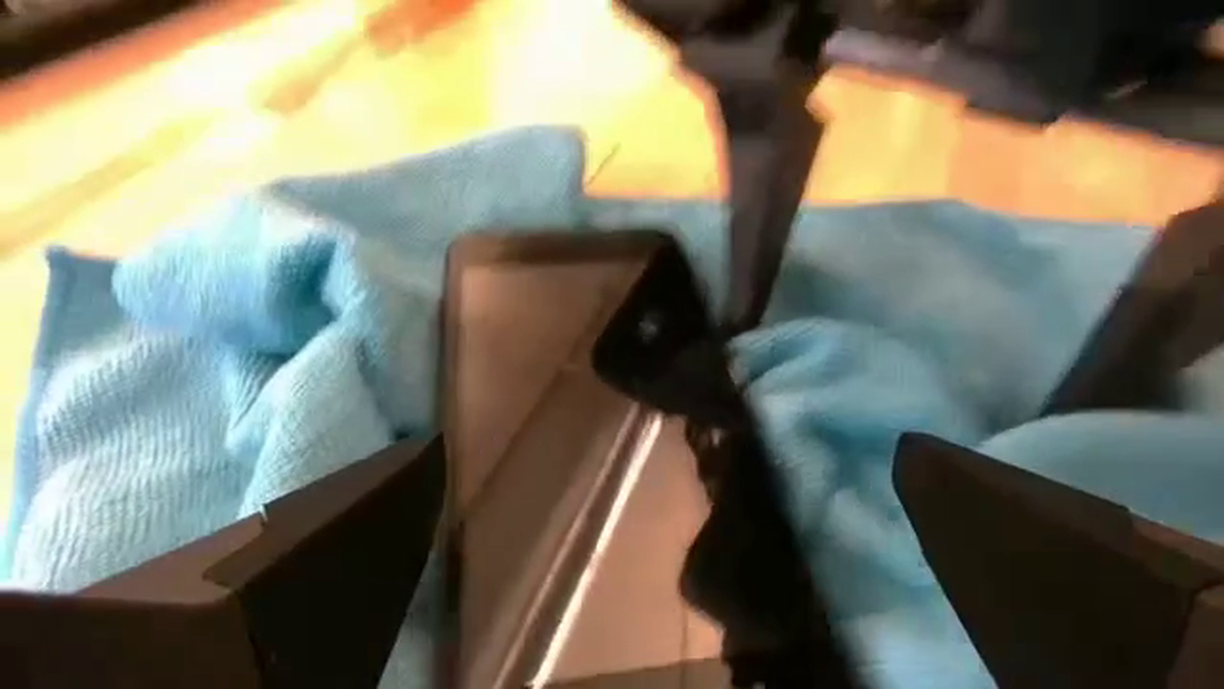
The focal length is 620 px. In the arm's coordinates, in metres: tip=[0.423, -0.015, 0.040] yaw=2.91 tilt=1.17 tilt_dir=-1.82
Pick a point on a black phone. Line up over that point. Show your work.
Black phone: at (555, 414)
Spot straight below the gripper: (652, 584)
Error right in the image ≈ -0.026 m
Error up in the image ≈ 0.043 m
Image right, in the arm's axes = (cos(yaw), sin(yaw)) = (cos(2.91), sin(2.91)) = (-0.973, 0.230)
Image up, in the arm's axes = (-sin(yaw), cos(yaw)) = (-0.230, -0.973)
Move = error right × image right + error up × image up = -0.026 × (-0.973, 0.230) + 0.043 × (-0.230, -0.973) = (0.015, -0.048) m
Target = tip + move = (0.423, -0.015) + (0.015, -0.048) = (0.438, -0.063) m
Distance to move = √(0.015² + (-0.048)²) = 0.050 m
Lined up before moving (within 0.02 m)? 0.050 ≥ 0.02, so no
